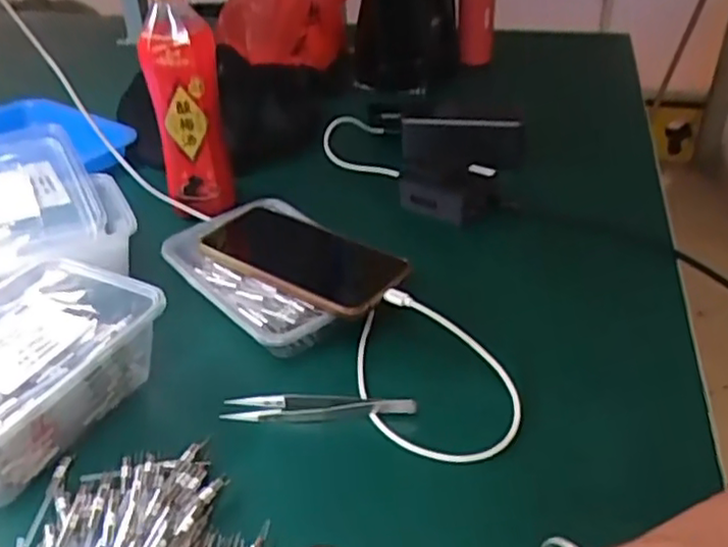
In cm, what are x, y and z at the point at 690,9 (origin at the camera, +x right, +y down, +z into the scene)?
(108.1, -87.2, 231.4)

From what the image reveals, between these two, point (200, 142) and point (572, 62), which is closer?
point (200, 142)

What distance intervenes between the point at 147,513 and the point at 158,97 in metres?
0.40

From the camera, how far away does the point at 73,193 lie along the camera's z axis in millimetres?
590

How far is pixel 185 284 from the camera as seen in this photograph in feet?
1.77

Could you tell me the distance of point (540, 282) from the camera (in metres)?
0.67

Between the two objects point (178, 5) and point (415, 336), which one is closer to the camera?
point (415, 336)

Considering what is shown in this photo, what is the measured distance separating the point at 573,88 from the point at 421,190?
67.3 centimetres

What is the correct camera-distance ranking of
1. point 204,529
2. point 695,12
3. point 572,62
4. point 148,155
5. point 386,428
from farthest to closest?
point 695,12, point 572,62, point 148,155, point 386,428, point 204,529

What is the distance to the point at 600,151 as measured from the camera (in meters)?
1.13

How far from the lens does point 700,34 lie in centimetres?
233.7

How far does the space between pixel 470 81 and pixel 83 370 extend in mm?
820

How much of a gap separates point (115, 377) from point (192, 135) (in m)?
0.27

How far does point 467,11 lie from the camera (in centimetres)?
102.9

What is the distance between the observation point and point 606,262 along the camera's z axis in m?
0.66

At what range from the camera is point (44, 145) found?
64.3cm

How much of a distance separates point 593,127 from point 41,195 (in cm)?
87.1

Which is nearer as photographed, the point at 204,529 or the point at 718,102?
the point at 204,529

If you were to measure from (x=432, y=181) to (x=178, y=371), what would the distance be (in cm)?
30.1

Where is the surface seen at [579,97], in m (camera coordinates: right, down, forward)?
(0.362, -0.296, 1.175)

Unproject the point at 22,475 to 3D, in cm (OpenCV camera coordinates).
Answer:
(-20.1, 11.9, 41.3)

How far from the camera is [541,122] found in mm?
1064

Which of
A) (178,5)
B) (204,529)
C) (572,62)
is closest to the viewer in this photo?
(204,529)
